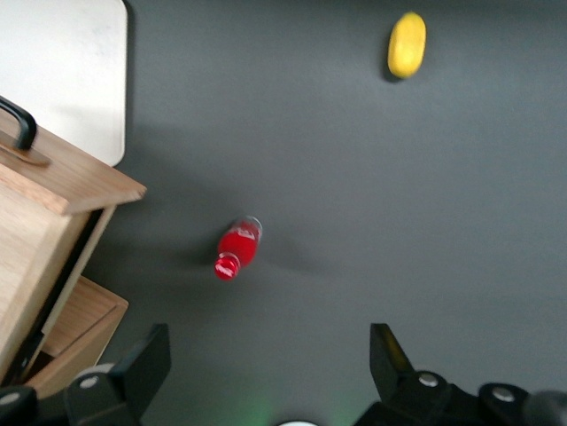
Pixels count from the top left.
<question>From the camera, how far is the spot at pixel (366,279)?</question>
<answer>24 in</answer>
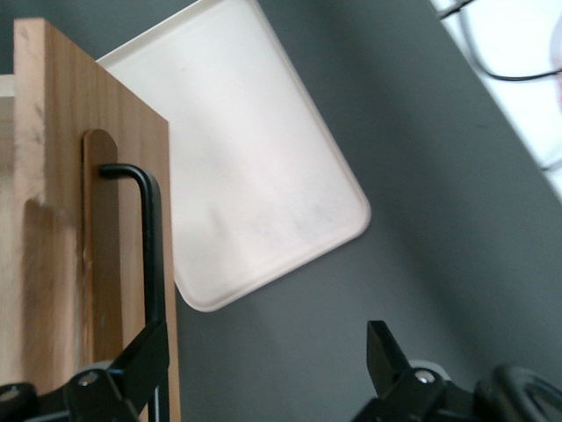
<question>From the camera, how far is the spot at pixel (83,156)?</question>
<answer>7 in</answer>
